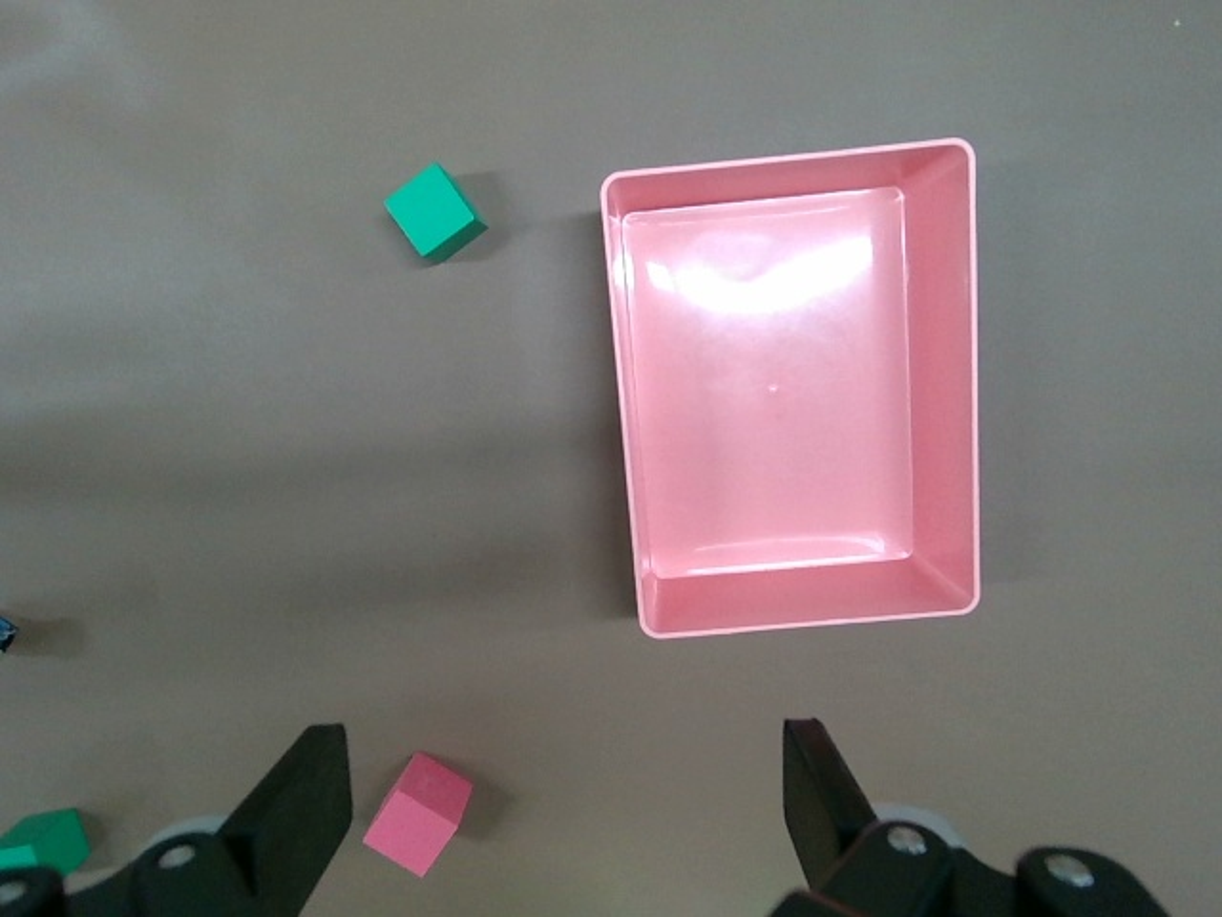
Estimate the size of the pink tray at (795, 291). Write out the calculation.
Physical span ≈ 32.2 cm
Opposite edges: (785, 158), (827, 622)
Span in pixels = √((827 − 785)² + (622 − 158)²) = 466 px
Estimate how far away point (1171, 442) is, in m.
0.590
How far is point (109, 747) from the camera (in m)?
0.673
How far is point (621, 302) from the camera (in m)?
0.526
